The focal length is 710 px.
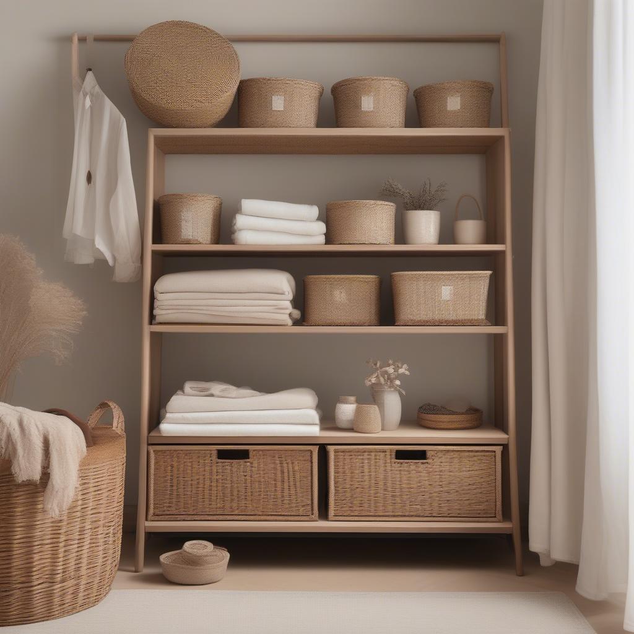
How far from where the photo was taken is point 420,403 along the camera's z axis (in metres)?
3.00

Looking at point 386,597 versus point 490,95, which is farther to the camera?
point 490,95

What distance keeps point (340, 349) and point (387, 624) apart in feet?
3.88

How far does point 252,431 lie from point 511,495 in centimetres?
97

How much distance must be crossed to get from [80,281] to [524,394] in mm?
1942

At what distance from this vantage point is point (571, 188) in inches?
93.1

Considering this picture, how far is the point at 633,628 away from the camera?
1847mm

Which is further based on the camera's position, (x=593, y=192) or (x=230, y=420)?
(x=230, y=420)

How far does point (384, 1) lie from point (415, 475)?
1974 mm

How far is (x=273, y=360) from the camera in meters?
3.01

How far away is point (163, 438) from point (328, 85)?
1.61 m

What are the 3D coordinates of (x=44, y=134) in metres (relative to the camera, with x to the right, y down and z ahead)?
(-1.16, -0.78, 3.03)

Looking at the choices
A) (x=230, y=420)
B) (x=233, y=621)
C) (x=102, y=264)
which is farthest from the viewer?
(x=102, y=264)

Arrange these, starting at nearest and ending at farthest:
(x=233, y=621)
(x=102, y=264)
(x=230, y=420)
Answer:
(x=233, y=621) < (x=230, y=420) < (x=102, y=264)

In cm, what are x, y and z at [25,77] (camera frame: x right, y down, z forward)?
(-124, -102, 303)

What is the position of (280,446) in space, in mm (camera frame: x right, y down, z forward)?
(-134, 469, 2584)

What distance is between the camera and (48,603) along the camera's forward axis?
212 centimetres

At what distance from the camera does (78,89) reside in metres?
2.93

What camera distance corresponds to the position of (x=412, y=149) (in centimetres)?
293

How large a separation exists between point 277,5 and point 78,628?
2.49 metres

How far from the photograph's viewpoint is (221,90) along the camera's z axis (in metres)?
2.68

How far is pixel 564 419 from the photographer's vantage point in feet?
7.80
